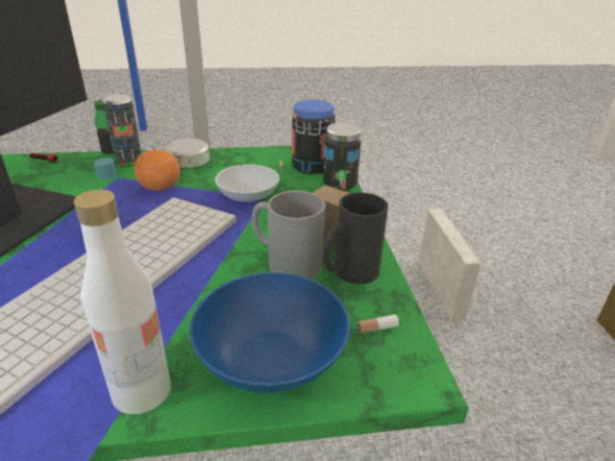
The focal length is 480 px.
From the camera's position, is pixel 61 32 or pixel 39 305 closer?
pixel 39 305

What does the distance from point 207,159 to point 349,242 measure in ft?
1.52

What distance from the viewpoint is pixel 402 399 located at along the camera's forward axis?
504 millimetres

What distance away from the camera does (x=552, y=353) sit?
5.502ft

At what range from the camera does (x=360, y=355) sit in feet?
1.81

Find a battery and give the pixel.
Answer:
(378, 324)

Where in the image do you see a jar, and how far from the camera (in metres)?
[341, 156], 0.854 metres

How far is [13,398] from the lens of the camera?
0.48 meters

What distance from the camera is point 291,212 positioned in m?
0.69

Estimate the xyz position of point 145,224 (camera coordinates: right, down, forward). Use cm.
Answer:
(-25.5, -1.0, 75.1)

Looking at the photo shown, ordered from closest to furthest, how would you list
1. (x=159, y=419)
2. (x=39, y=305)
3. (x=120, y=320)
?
(x=120, y=320), (x=159, y=419), (x=39, y=305)

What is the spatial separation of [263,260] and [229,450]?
0.87 metres

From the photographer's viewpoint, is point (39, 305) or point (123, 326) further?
point (39, 305)

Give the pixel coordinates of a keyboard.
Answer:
(58, 307)

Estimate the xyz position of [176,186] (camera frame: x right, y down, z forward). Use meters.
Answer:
(-0.247, -0.082, 0.896)

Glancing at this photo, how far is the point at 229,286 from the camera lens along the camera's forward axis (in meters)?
0.57

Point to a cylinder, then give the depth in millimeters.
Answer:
(105, 168), 904 millimeters

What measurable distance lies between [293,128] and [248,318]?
459 mm

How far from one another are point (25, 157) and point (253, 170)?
1.622ft

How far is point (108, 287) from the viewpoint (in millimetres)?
402

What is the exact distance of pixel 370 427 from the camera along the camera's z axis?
1.620 feet
